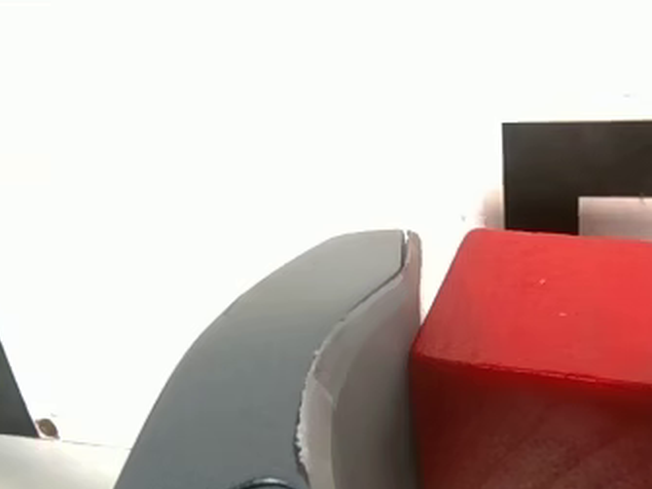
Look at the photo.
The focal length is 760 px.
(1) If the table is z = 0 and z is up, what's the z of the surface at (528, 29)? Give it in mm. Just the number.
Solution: 0
